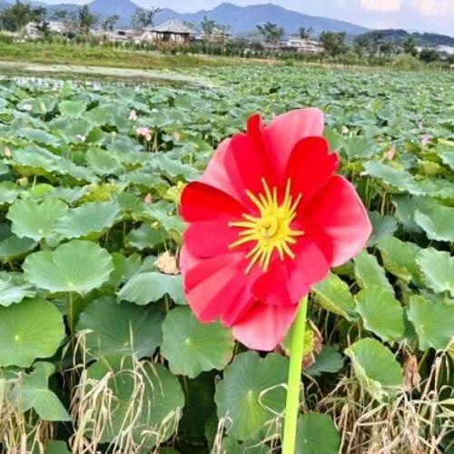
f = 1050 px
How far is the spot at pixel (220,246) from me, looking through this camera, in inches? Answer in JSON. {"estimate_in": 50.3}
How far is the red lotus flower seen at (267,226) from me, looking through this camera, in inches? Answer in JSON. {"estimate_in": 50.2}
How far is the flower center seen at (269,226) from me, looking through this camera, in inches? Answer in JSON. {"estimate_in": 50.2}
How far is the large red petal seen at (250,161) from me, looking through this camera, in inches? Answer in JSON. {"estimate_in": 50.3}
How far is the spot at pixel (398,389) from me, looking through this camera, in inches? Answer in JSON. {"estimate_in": 51.6}
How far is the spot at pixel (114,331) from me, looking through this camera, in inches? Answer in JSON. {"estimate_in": 51.9}
